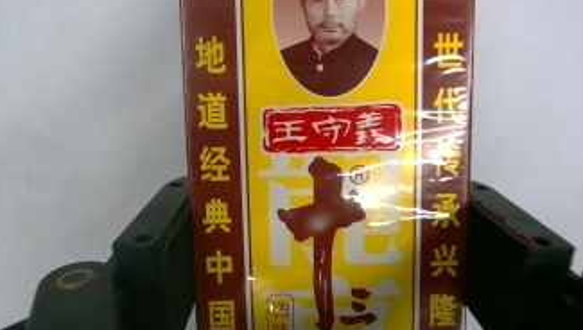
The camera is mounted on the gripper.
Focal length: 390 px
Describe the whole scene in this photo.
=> A yellow and brown box with Chinese writing and an oval portrait of a man sits between two dark gripper fingers. A red label and large brown characters are printed on its front. The background is plain and pale grey.
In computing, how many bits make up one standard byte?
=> Eight bits
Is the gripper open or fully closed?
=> Partly open, with a box between its jaws
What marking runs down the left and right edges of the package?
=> Yellow Chinese characters run down a brown band on each side.
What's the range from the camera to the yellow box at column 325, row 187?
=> Around 7.2 cm.
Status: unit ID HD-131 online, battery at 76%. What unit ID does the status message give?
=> The unit ID is HD-131.
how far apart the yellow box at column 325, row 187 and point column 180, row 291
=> Around 3.3 cm.
